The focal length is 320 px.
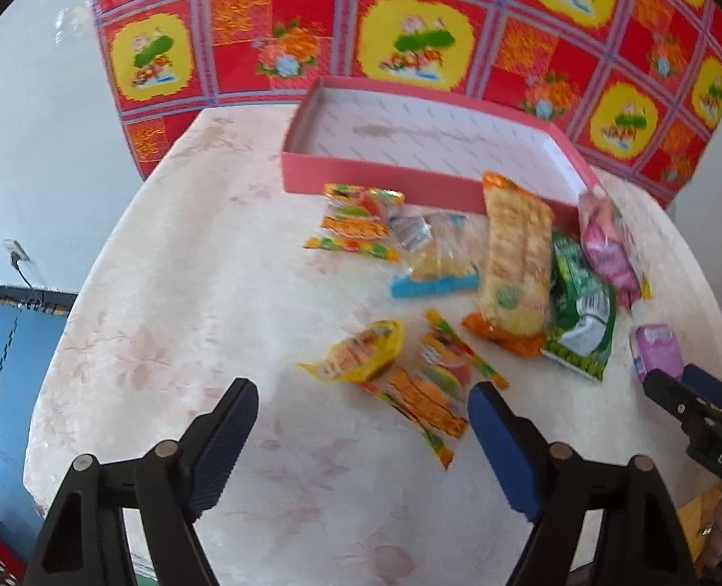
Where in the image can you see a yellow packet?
(363, 354)

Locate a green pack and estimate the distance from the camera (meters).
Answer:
(581, 307), 0.143 meters

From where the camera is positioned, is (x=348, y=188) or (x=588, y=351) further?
(x=348, y=188)

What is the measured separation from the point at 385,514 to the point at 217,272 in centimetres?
15.2

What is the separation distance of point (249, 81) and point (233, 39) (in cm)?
5.6

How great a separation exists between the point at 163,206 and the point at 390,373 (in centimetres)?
19.2

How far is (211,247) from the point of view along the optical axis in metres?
0.179

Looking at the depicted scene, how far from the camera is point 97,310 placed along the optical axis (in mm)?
142

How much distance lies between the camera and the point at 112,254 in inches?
6.49

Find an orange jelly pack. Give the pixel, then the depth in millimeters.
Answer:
(431,391), 141 millimeters

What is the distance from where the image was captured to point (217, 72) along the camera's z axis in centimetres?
26.2

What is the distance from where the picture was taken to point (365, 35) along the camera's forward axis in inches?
9.50

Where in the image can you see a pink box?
[426, 171]

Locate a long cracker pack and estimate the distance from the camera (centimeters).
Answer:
(518, 255), 15.8 centimeters

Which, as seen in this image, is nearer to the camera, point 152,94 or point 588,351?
point 588,351

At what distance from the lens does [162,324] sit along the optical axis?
14.7cm

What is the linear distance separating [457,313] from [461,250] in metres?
0.035

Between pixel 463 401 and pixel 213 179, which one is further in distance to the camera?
pixel 213 179

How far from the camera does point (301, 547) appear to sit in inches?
3.93

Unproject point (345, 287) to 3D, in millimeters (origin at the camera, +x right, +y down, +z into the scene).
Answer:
(-9, -3, 173)

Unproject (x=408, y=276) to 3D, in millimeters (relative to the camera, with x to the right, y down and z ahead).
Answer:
(25, -9, 170)

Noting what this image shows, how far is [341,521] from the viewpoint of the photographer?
0.356 feet
